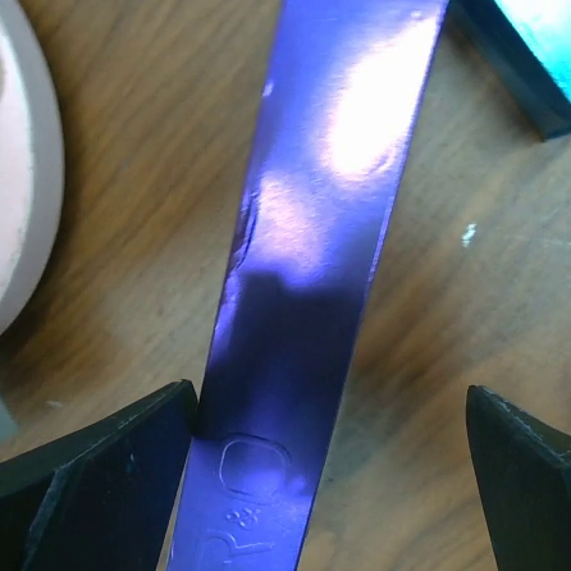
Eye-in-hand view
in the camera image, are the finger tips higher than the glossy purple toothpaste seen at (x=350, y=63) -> no
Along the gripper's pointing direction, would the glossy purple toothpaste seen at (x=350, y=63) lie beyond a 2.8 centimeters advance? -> yes
